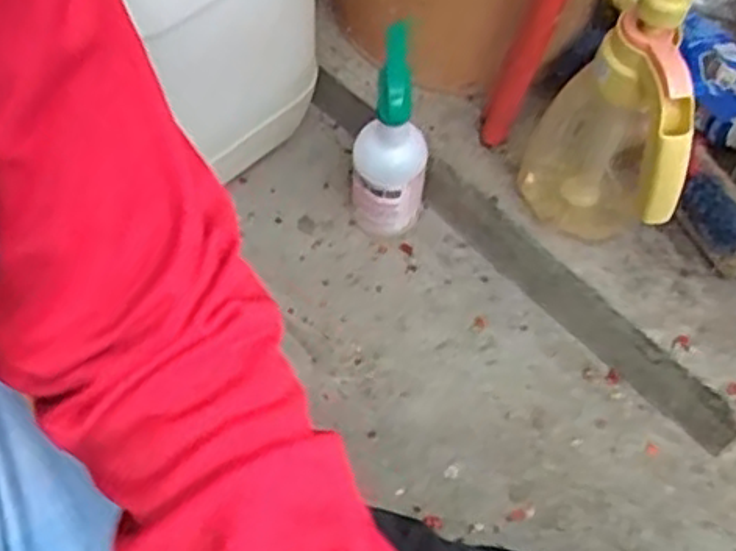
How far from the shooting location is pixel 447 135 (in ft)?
2.98

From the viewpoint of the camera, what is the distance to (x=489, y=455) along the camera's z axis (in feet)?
2.77

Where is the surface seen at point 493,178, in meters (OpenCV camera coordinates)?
(0.124, -0.096, 0.871)

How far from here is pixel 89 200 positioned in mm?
284

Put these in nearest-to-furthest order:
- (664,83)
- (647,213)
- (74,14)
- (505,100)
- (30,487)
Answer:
(74,14) → (30,487) → (664,83) → (647,213) → (505,100)

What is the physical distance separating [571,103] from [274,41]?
274 millimetres

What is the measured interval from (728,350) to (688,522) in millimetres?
159

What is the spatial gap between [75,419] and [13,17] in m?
0.17

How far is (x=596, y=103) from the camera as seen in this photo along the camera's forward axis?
75.2 cm

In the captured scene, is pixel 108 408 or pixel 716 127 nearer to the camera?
pixel 108 408

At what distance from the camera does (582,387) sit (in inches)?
33.58

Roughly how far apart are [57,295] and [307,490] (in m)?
0.11

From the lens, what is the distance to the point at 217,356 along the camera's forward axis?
13.29 inches

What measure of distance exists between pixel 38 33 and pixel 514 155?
0.70 metres

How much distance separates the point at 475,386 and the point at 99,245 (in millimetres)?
617

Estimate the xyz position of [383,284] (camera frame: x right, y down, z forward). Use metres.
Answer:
(0.016, 0.010, 0.925)

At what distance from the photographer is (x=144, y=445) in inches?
13.31

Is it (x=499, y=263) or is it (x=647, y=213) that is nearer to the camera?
(x=647, y=213)

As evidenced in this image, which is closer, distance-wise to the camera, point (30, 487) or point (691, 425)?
point (30, 487)

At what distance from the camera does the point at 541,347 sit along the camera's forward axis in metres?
0.89

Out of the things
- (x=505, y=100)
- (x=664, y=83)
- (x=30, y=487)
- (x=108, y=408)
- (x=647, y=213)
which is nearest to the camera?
(x=108, y=408)

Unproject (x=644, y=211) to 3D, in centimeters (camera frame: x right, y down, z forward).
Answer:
(23.9, -5.5, 75.9)

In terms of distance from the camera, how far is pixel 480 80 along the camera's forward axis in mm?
911
